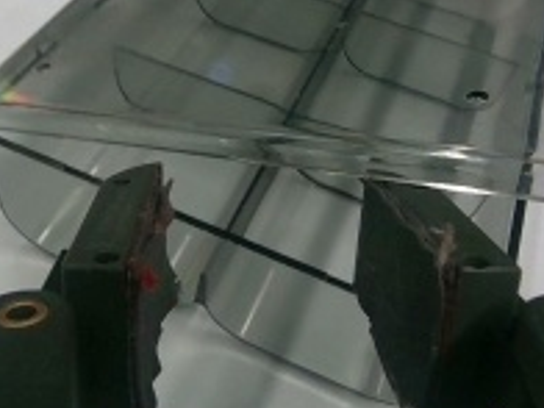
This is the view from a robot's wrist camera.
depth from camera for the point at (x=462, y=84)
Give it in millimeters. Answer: 232 mm
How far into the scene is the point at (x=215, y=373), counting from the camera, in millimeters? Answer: 152 mm
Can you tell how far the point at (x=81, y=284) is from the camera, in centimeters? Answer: 7.3 cm
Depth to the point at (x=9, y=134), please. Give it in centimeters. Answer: 13.1 cm
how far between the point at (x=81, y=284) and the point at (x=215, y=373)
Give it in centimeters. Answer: 8.6 cm
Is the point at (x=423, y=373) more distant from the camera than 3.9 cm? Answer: yes
